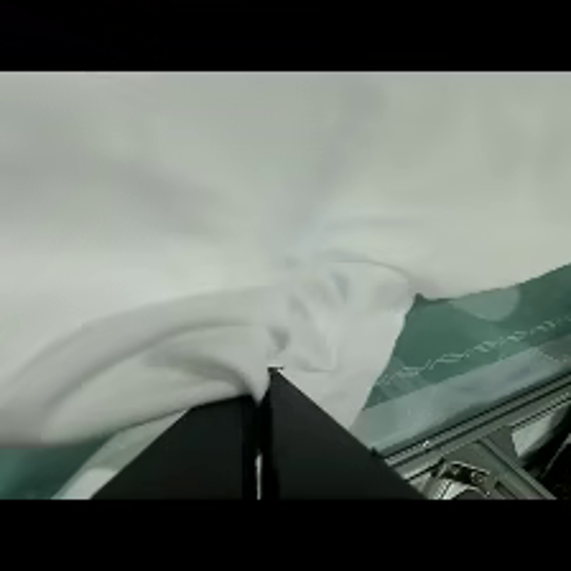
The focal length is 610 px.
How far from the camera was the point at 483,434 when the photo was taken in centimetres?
42.0

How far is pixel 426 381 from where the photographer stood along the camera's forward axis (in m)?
0.34

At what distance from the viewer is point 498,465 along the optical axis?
1.327 ft

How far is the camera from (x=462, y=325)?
0.32 metres

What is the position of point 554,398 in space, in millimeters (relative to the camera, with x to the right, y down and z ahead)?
(223, 80, 474)

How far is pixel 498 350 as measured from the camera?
374mm

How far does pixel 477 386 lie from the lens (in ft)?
1.27

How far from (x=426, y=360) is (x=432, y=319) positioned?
3.3cm

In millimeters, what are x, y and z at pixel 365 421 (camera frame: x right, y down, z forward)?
(52, 67, 323)

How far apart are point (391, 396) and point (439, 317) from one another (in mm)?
51

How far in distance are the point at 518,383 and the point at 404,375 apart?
0.15 meters

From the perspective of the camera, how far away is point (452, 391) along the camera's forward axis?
0.37 m

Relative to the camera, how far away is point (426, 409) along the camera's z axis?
1.190ft

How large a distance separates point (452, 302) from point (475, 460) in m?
0.15

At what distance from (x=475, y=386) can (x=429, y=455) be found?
0.174 ft

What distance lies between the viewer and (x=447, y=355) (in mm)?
335

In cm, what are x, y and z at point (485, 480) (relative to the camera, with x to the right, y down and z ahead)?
(14.2, 12.0, 39.8)
